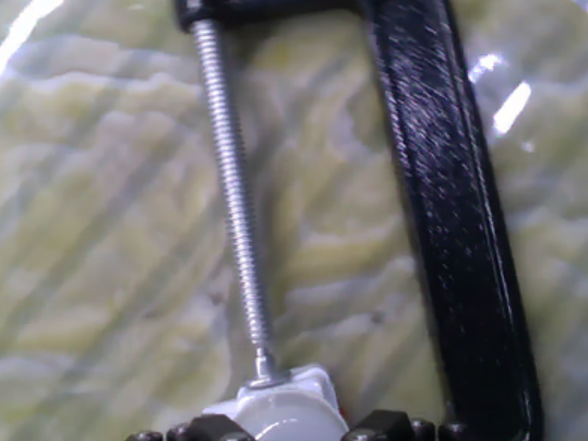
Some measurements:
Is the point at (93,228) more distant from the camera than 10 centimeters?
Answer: Yes.
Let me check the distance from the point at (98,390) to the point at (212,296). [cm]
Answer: Roughly 7.4 centimeters.
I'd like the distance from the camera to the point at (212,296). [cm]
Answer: Roughly 34.3 centimeters.
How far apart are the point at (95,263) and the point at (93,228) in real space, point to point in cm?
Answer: Roughly 1.8 centimeters.
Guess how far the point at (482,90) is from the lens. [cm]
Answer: Roughly 34.5 centimeters.
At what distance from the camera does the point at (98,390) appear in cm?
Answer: Roughly 34.2 centimeters.
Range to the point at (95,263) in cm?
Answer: Roughly 34.7 centimeters.
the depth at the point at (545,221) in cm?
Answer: Roughly 33.9 centimeters.
